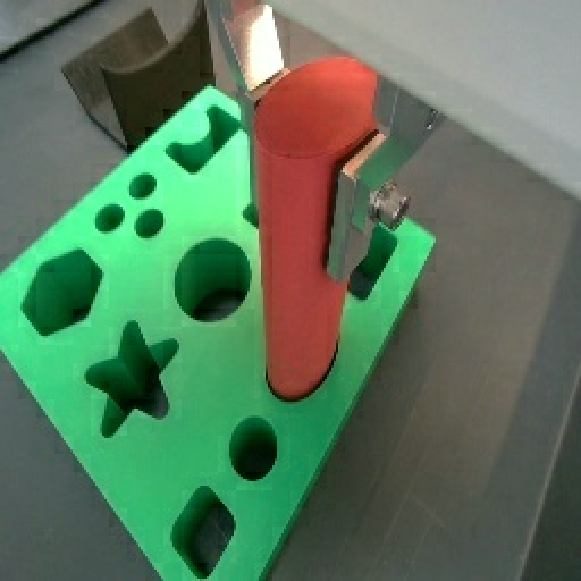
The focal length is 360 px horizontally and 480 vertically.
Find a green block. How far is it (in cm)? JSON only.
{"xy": [171, 409], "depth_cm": 20.6}
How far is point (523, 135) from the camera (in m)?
0.068
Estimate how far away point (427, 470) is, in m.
0.240
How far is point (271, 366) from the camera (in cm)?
19.9
